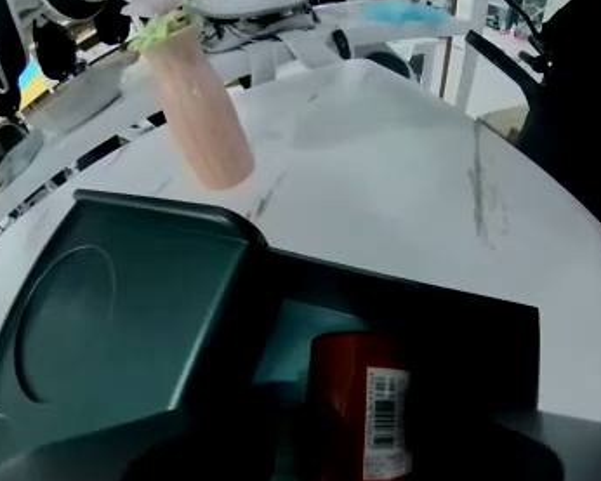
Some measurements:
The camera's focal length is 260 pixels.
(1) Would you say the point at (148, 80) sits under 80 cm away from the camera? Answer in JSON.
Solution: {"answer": true}
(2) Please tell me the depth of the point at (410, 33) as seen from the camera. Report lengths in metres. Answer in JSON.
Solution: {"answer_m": 0.554}
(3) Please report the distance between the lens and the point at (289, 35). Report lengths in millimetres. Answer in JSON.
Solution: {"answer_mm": 535}
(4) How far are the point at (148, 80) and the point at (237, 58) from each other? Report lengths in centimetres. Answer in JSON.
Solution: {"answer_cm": 23.2}
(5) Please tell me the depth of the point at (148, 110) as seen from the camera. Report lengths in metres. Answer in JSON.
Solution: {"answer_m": 0.566}
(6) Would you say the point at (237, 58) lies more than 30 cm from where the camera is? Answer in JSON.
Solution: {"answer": true}
